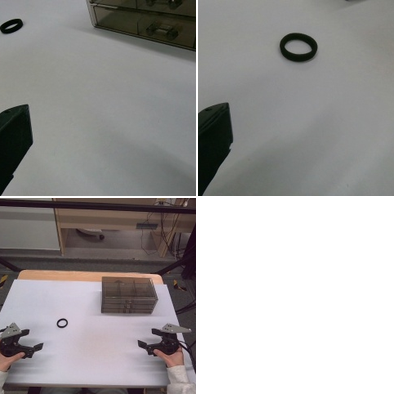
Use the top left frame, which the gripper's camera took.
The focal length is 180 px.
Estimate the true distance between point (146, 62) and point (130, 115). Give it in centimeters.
roughly 7.4 cm
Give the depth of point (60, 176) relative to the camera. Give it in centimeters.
roughly 13.8 cm
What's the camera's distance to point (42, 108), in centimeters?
roughly 18.9 cm
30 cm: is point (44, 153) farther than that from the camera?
no
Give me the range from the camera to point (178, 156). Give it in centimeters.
roughly 12.8 cm
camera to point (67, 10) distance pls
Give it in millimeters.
roughly 346 mm
